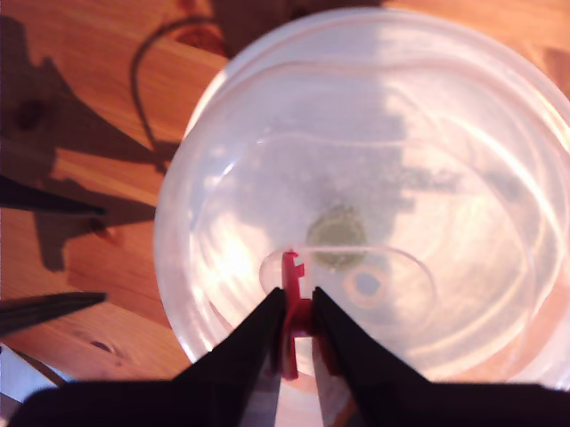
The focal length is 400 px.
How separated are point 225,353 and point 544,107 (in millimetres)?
176

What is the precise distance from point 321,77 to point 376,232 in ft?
0.282

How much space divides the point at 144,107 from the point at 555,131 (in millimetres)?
216

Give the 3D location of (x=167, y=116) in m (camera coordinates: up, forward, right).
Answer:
(0.058, 0.241, -0.073)

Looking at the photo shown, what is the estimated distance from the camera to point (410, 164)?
0.206 m

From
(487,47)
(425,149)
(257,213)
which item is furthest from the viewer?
(257,213)

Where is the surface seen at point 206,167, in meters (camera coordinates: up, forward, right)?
(0.025, 0.221, -0.046)

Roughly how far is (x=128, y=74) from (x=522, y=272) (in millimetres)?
244

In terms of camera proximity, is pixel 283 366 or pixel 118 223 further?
pixel 118 223

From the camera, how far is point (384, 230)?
0.219 metres

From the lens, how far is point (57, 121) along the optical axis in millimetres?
263

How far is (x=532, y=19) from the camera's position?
0.590 ft

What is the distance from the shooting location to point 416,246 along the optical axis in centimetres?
21.8

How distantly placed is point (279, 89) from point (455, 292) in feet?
0.469

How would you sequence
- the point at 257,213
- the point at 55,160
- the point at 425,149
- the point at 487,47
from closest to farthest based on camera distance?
the point at 487,47 < the point at 425,149 < the point at 257,213 < the point at 55,160

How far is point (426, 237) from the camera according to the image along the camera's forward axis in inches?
8.49

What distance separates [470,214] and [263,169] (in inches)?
4.35

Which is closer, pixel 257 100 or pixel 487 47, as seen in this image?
pixel 487 47

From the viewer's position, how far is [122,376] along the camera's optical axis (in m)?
0.318

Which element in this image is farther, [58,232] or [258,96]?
[58,232]

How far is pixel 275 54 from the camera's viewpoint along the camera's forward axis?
0.642 ft

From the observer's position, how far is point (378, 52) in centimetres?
18.8

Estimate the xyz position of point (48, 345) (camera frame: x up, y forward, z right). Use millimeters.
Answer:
(-107, 329, -195)
